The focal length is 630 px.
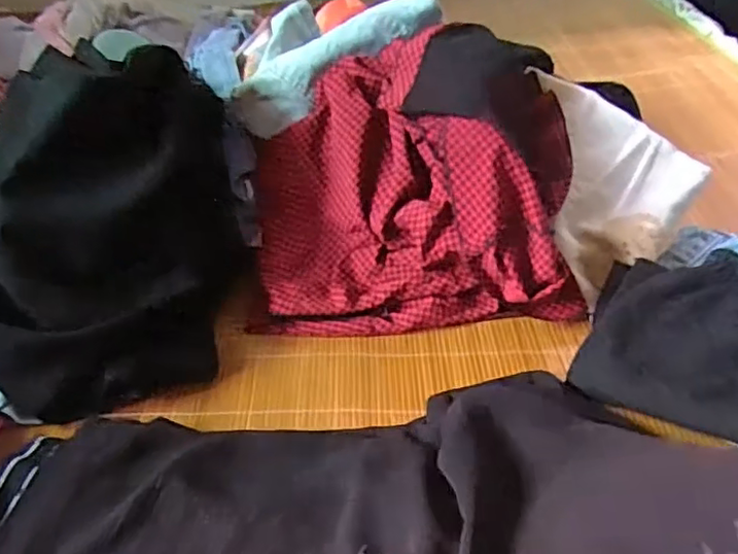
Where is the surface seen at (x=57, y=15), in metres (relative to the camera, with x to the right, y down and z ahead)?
(-0.503, -0.421, 1.015)

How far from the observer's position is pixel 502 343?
0.568 meters

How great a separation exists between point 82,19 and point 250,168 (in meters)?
0.591

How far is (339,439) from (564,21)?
90.5 centimetres

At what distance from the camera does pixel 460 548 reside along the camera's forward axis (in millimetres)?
373

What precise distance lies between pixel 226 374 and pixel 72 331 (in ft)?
0.431

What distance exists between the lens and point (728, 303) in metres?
0.508

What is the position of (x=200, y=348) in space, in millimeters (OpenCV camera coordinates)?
(-153, 65, 568)

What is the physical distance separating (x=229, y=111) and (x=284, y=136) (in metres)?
0.076

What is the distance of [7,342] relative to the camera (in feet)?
1.678

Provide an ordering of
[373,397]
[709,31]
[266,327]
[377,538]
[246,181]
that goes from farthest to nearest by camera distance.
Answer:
1. [709,31]
2. [246,181]
3. [266,327]
4. [373,397]
5. [377,538]

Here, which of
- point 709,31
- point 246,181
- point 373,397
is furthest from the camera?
point 709,31

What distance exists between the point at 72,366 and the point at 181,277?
0.381 feet

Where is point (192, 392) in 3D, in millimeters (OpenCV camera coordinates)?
(-152, 100, 543)

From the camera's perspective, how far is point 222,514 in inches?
16.69

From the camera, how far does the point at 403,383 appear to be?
0.541m

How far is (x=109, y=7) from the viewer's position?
111.0 centimetres

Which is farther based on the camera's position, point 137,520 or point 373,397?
point 373,397

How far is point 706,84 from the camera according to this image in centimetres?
90.8

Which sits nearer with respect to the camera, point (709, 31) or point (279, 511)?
point (279, 511)

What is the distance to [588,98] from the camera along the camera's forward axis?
587 millimetres

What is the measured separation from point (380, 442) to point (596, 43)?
0.824 m

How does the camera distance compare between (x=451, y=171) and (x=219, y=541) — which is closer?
(x=219, y=541)
